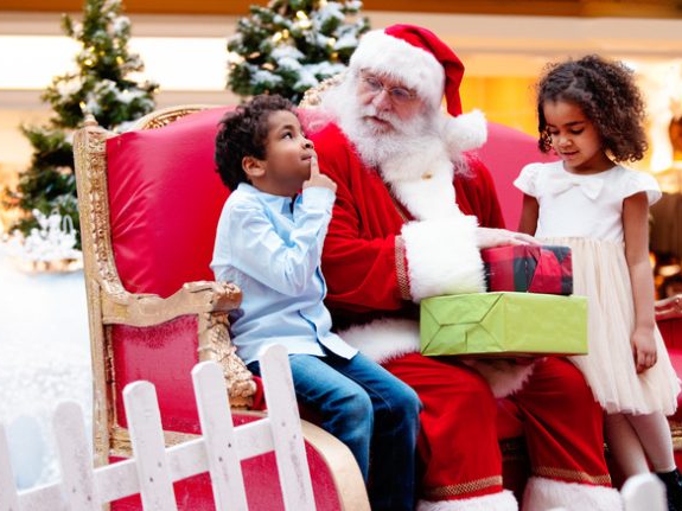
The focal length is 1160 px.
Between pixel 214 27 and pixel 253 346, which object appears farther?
pixel 214 27

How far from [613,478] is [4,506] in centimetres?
178

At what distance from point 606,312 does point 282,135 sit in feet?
3.10

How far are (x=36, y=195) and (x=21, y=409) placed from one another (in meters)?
1.41

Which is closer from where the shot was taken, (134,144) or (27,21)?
(134,144)

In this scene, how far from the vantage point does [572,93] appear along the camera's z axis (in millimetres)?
3005

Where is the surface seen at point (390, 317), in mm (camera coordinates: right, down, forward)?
(130, 161, 3013)

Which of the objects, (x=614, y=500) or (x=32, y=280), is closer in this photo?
(x=614, y=500)

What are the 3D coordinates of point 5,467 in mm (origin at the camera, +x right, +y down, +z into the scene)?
(-543, 343, 1894)

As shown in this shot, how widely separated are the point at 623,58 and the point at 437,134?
521cm

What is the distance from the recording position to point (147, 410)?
6.61 ft

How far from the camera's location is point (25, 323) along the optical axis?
4737 mm

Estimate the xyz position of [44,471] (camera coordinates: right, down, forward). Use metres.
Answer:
(-1.20, 0.87, 4.73)

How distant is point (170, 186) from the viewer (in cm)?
337

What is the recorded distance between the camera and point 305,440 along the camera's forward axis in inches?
94.7

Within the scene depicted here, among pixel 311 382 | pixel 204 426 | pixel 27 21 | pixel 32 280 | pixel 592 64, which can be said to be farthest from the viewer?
pixel 27 21

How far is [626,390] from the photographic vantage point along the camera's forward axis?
9.53ft

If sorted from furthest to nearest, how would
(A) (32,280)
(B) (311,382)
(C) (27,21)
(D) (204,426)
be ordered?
(C) (27,21) > (A) (32,280) > (B) (311,382) > (D) (204,426)

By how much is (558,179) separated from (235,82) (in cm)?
285

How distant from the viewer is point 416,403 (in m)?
2.65

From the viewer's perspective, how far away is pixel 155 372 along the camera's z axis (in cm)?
298

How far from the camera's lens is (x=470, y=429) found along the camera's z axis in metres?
2.72

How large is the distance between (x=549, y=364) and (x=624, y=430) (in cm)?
31
